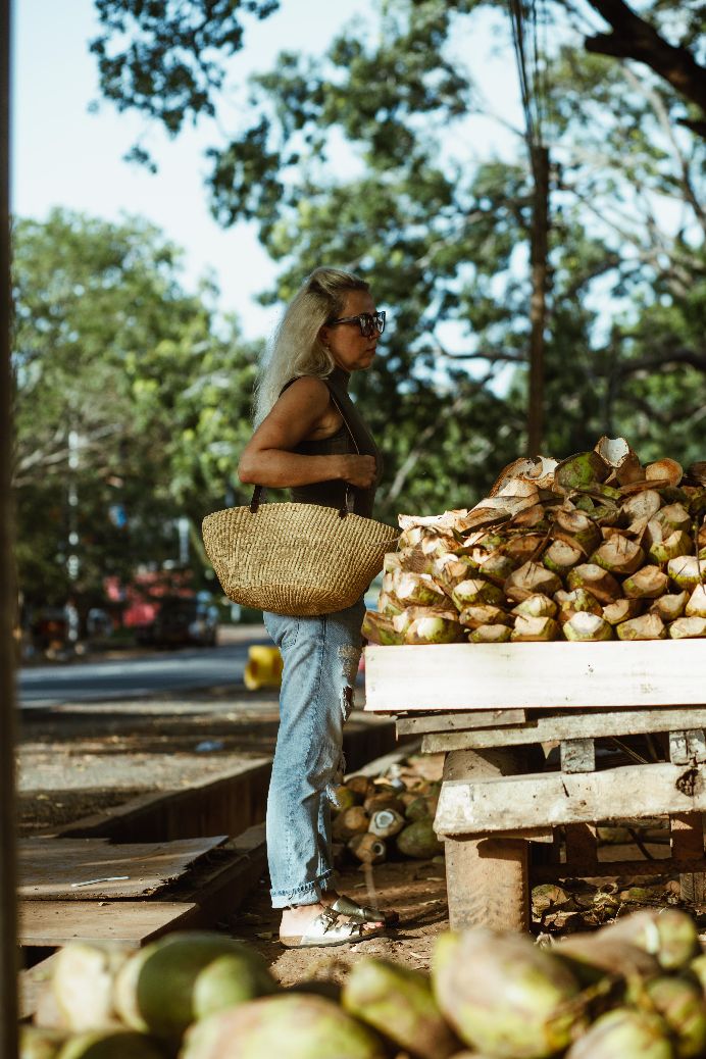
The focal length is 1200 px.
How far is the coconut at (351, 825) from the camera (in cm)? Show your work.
Opposite edges: (333, 823), (369, 823)
Actual size ≈ 16.2 cm
Size in pixels = 369 - 333 = 36 px
Depth = focal length · actual size / size in pixels = 1200 · 16.2 / 36 = 540.0 cm
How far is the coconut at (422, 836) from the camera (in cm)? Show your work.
Opposite edges: (397, 850), (435, 834)
Actual size ≈ 17.9 cm
Size in pixels = √((435 - 397)² + (850 - 834)²) = 41 px
Depth = focal length · actual size / size in pixels = 1200 · 17.9 / 41 = 523.9 cm
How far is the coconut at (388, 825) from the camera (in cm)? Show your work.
Opposite edges: (368, 823), (404, 823)
Actual size ≈ 15.9 cm
Size in pixels = 404 - 368 = 36 px
Depth = focal length · actual size / size in pixels = 1200 · 15.9 / 36 = 530.0 cm
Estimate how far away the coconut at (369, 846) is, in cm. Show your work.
Opposite edges: (347, 847), (386, 847)
Actual size ≈ 17.0 cm
Size in pixels = 386 - 347 = 39 px
Depth = focal length · actual size / size in pixels = 1200 · 17.0 / 39 = 523.1 cm
